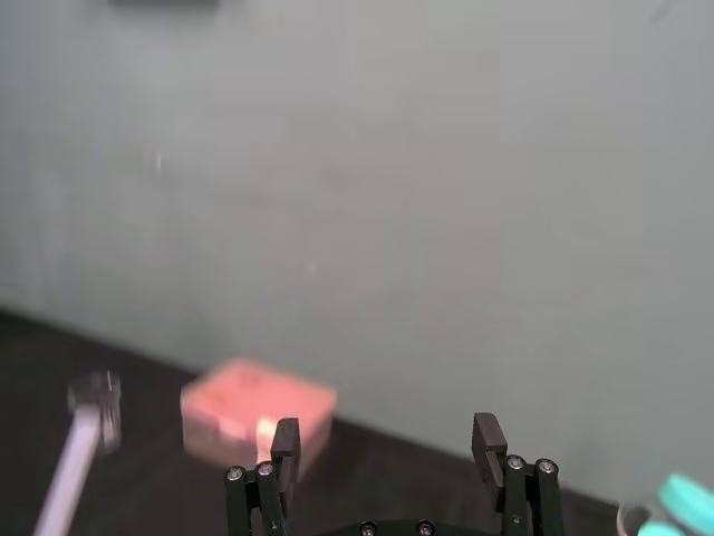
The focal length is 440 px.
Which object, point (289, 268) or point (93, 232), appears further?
point (93, 232)

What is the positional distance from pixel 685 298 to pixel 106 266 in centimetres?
102.3

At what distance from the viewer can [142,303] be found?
0.91 metres

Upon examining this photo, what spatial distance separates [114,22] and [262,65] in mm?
305

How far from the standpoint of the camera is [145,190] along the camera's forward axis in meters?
0.83

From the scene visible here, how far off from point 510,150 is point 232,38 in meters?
0.47

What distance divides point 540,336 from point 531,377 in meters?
0.07

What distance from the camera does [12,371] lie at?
1.569 ft

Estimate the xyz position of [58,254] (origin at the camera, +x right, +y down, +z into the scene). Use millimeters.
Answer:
(-666, -46, 957)

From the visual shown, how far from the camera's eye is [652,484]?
64.4 cm

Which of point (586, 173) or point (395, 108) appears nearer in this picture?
point (586, 173)

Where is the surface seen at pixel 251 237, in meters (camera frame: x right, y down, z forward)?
(-0.194, -0.067, 0.778)

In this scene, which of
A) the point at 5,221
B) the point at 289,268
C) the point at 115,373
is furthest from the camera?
the point at 5,221

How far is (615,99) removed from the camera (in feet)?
1.78

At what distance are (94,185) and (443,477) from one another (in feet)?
2.79

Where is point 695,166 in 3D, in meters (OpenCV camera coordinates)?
(0.407, -0.132, 0.530)

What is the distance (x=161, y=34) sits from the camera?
2.409 feet

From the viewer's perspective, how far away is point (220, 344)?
0.87 metres

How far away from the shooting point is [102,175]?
857 mm

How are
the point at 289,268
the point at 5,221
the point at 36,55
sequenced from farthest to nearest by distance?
1. the point at 5,221
2. the point at 36,55
3. the point at 289,268

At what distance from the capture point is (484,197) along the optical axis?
2.053ft

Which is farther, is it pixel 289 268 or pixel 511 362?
pixel 289 268

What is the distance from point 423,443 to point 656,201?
0.42m
